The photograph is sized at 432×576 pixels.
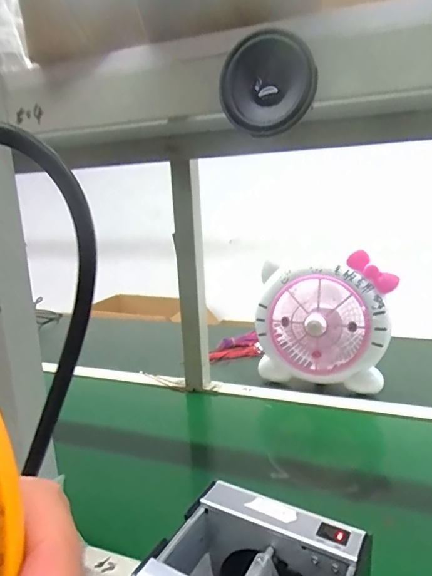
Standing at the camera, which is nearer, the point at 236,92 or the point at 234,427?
the point at 236,92

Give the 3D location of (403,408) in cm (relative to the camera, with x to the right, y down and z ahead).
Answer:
(34.0, 21.9, 78.6)

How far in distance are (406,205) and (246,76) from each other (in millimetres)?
2097

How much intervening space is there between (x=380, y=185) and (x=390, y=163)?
5.05 inches

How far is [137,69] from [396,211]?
82.78 inches

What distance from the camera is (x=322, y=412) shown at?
34.80 inches

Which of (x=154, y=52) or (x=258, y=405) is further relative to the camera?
(x=258, y=405)

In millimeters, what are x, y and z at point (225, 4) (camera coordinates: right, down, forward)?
(9, -282, 432)

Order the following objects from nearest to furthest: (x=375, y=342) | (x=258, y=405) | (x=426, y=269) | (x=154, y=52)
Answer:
1. (x=154, y=52)
2. (x=375, y=342)
3. (x=258, y=405)
4. (x=426, y=269)

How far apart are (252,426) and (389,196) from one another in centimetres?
164.1

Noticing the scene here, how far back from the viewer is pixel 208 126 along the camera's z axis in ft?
2.510

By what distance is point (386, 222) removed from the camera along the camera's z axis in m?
2.299

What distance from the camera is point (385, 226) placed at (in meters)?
2.311

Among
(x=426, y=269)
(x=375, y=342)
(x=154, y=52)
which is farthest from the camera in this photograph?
(x=426, y=269)

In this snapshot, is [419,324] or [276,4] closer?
[276,4]

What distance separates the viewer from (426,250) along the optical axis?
226.7cm

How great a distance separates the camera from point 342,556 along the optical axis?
288mm

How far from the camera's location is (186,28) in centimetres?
39.8

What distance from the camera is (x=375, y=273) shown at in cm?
79.7

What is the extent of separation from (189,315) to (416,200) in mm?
1674

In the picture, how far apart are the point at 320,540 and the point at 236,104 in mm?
306

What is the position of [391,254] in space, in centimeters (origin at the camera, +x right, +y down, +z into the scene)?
(95.9, -18.3, 236.8)

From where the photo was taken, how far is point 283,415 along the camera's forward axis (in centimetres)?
89.8
